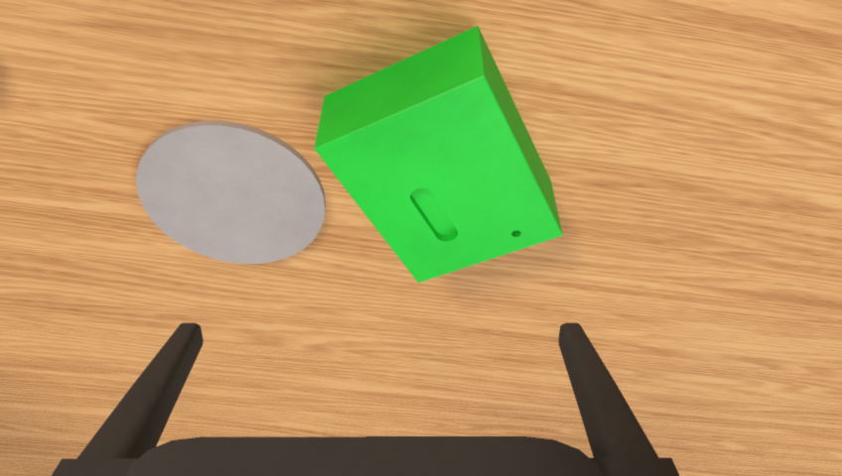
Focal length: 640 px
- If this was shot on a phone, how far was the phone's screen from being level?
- 45°
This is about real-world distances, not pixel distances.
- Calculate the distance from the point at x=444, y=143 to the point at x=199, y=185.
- 13.8 cm
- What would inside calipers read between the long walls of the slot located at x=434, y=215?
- 1.1 cm
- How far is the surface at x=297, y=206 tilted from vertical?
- 90°
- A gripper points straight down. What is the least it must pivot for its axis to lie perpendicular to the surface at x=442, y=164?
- 0°
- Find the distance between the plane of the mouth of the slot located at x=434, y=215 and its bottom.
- 0.4 cm
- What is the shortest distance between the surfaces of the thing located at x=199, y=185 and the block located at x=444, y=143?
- 2.8 cm
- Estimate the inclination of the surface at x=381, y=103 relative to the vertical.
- 0°
